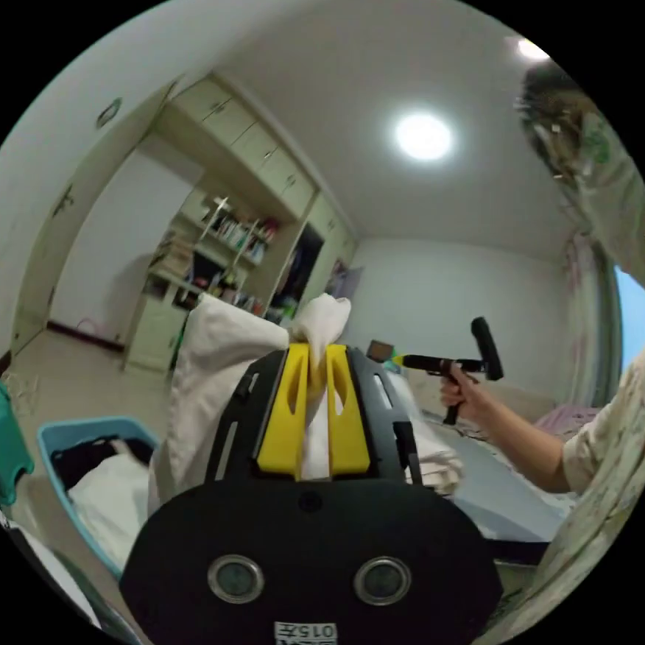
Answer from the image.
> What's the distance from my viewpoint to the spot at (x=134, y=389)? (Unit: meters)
1.108 meters
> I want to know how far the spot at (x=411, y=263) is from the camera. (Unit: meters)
2.864 meters
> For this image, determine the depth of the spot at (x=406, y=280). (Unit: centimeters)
281.3 centimeters
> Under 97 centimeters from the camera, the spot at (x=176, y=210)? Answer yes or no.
No
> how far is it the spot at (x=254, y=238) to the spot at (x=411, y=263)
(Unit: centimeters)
220.7 centimeters
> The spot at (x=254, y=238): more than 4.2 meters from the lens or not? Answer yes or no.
No
